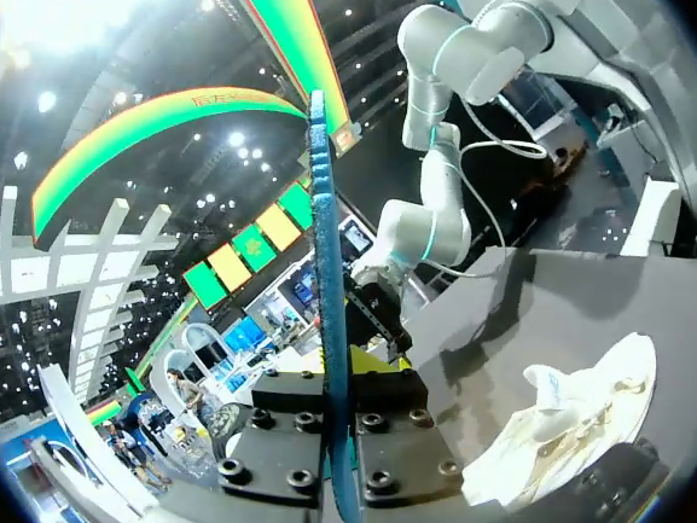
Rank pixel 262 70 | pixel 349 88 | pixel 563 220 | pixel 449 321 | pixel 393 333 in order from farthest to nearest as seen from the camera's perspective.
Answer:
pixel 349 88 → pixel 262 70 → pixel 563 220 → pixel 449 321 → pixel 393 333

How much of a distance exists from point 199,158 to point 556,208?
19.577ft

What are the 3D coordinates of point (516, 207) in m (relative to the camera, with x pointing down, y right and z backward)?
(-0.564, 1.778, -2.243)

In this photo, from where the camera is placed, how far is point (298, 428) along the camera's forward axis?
0.07m

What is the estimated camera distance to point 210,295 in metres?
6.40

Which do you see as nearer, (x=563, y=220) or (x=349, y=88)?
(x=563, y=220)

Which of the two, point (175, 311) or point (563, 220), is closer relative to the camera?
point (563, 220)

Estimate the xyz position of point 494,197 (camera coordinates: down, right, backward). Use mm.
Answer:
(-615, 1423, -2144)

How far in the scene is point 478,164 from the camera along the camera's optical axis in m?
2.12

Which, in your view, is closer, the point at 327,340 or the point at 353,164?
the point at 327,340

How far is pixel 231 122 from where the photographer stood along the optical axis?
4.13 m

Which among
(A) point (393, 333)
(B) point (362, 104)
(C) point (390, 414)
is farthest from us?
(B) point (362, 104)

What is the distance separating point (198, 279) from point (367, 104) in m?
6.82

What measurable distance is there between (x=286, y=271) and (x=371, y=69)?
19.173ft

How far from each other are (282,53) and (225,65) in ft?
3.78

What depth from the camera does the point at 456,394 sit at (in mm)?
414

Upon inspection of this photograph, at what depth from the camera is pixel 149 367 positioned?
619.6cm

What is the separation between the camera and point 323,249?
0.260ft

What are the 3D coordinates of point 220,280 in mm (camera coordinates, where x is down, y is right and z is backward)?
(567, -3635, -6621)

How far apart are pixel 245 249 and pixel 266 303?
1.65m

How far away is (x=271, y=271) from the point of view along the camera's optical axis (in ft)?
23.21

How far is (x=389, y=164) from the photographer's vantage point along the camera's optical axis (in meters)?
2.13

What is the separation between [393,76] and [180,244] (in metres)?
7.37
